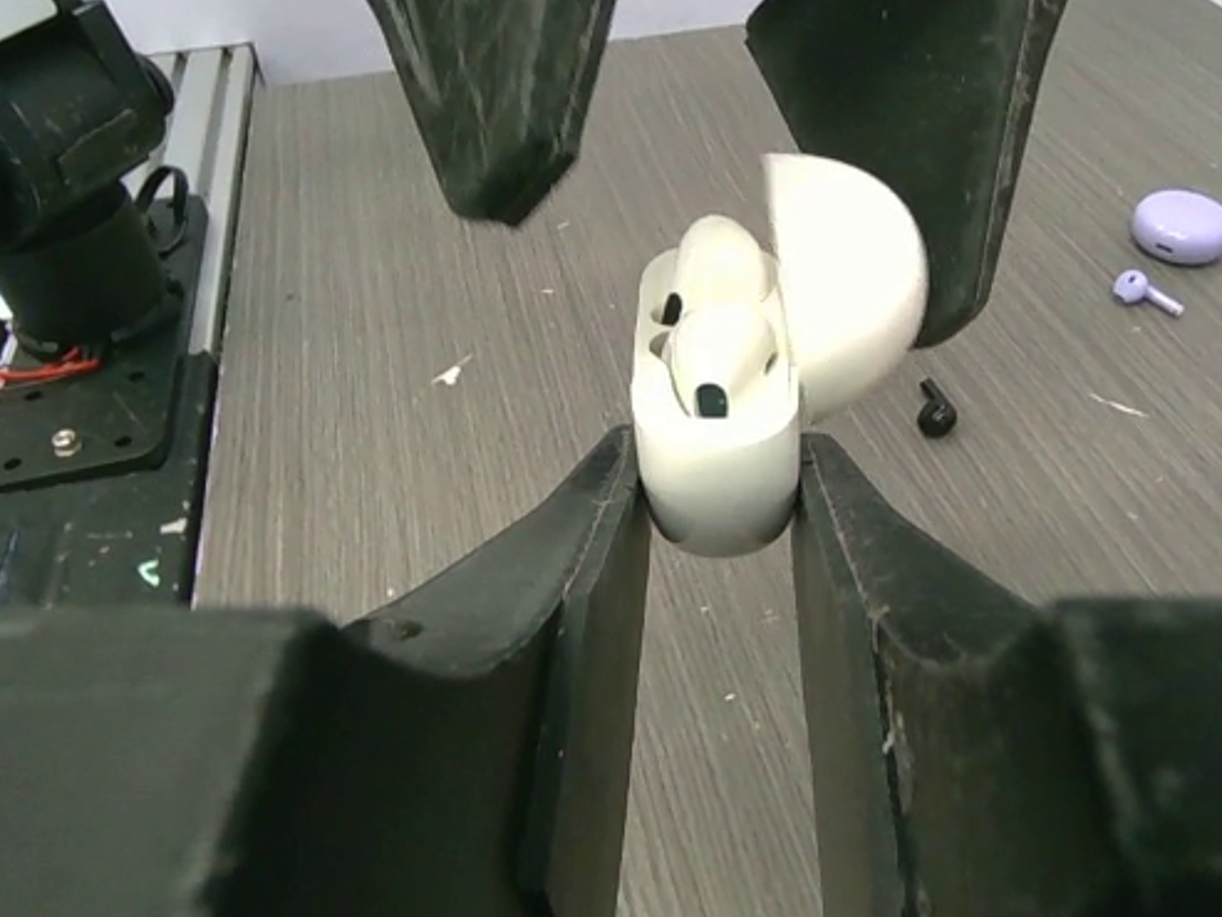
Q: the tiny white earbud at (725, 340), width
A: 1.2 cm
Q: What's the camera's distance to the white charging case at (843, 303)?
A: 11.3 cm
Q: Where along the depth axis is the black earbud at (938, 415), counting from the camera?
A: 40.4 cm
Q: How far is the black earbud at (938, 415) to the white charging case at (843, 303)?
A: 30.2 cm
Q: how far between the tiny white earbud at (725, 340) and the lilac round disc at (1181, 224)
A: 43.8 cm
